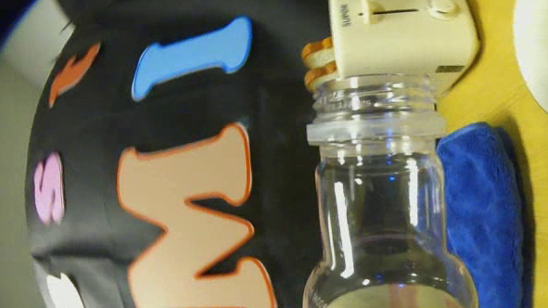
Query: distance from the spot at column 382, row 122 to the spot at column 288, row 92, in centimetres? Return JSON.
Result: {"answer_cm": 44.1}
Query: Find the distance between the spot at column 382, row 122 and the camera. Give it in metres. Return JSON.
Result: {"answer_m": 0.077}
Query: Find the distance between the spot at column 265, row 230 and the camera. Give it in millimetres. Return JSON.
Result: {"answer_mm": 456}
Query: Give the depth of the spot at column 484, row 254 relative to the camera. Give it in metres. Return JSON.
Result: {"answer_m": 0.188}
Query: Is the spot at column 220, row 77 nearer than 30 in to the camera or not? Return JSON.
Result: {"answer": true}
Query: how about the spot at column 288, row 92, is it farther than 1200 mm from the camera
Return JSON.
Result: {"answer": false}
